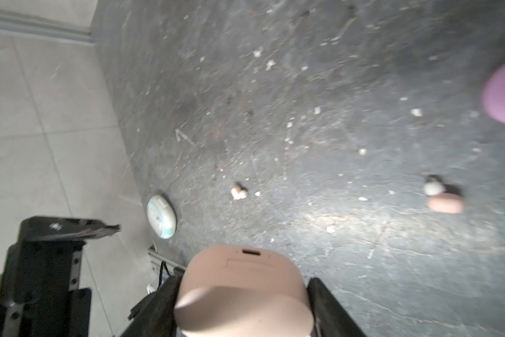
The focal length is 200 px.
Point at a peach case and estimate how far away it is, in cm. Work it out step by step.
Location: (242, 296)
Endpoints: (178, 291), (310, 307)
Size in pixels = sqrt((310 - 178)^2 + (307 - 291)^2) = 133 px
Actual size ≈ 5.3 cm
Depth = focal length * actual size / size in pixels = 200 * 5.3 / 133 = 8.0 cm
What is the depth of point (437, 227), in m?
0.18
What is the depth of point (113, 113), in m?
0.73
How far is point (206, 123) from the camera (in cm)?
35.8
